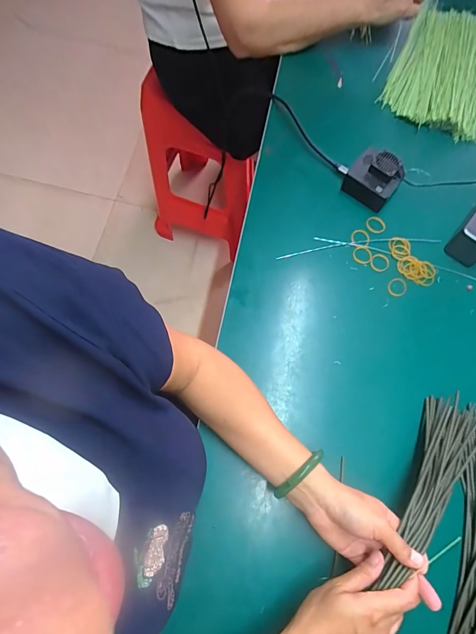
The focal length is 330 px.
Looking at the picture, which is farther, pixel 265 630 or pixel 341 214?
pixel 341 214

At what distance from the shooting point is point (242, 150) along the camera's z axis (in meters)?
0.965

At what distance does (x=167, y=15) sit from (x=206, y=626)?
40.09 inches

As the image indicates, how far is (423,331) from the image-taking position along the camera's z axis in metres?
0.500

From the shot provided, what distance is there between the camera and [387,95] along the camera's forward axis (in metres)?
0.678

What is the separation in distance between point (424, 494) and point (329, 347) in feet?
0.758

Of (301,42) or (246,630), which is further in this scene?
(301,42)

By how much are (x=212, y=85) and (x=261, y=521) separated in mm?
868

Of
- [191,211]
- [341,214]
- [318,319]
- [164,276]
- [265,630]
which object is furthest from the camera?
[164,276]

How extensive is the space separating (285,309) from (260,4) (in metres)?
0.551

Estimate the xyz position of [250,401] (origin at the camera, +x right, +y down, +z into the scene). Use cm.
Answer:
(1.7, 10.8, 38.1)

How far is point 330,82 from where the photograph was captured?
0.707 m

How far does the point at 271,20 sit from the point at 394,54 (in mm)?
241

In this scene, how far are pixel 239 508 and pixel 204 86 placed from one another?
2.831 ft

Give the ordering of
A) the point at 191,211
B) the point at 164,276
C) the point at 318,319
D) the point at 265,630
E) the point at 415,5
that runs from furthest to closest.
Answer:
1. the point at 164,276
2. the point at 191,211
3. the point at 415,5
4. the point at 318,319
5. the point at 265,630

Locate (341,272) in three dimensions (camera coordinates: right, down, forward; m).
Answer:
(0.169, -0.058, 0.542)

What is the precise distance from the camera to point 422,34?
72.7cm

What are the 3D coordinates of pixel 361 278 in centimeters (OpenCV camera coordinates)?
(20.2, -4.9, 53.8)

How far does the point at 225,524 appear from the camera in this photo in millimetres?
381

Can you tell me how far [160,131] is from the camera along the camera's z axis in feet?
3.650

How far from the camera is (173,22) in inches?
30.11

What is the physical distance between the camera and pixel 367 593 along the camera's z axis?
0.276 m

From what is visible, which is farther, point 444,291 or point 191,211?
point 191,211
